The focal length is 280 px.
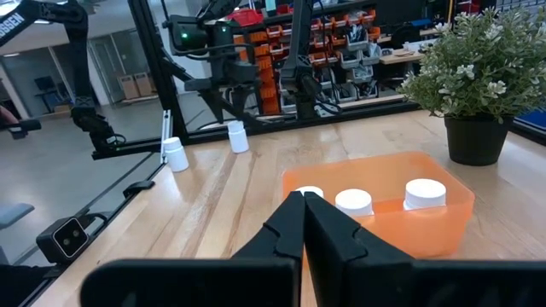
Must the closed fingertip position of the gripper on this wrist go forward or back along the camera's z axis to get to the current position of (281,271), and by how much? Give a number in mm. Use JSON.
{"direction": "back", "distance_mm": 75}

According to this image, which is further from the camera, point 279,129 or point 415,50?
point 415,50

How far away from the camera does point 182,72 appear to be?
2.317 ft

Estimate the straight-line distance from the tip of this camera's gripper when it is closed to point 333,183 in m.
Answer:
0.274

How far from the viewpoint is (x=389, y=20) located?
3.778m

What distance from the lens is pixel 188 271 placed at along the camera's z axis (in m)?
0.034

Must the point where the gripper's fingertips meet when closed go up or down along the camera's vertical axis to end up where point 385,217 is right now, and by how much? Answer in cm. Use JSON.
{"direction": "down", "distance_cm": 4.1}

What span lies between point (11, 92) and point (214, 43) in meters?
4.929

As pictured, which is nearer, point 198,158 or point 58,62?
point 198,158

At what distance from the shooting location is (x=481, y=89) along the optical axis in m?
0.341

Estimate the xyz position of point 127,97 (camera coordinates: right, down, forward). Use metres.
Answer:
(-2.323, -0.906, 4.328)

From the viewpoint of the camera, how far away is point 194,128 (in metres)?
0.883

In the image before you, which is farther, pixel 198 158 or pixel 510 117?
pixel 198 158

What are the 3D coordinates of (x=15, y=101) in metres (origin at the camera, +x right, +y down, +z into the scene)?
(-3.711, -0.772, 3.908)

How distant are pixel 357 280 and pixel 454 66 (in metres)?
0.407

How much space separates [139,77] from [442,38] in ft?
15.319

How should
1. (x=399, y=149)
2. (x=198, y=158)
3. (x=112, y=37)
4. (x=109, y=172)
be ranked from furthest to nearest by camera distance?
(x=112, y=37) → (x=109, y=172) → (x=198, y=158) → (x=399, y=149)

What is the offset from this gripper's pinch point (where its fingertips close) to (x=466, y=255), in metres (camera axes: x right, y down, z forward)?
(0.183, 0.083, 0.165)

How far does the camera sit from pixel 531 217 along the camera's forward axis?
306 millimetres

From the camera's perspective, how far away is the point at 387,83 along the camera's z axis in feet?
8.282

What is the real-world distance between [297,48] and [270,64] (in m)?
2.058

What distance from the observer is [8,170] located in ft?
11.017

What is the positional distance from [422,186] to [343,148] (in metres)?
0.298

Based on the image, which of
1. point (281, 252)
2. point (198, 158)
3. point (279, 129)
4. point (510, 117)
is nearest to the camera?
point (281, 252)

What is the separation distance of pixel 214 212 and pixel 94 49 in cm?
478.5

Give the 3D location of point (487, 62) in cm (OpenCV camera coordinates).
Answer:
(27.1, -11.7, 34.5)

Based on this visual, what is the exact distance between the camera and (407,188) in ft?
0.925
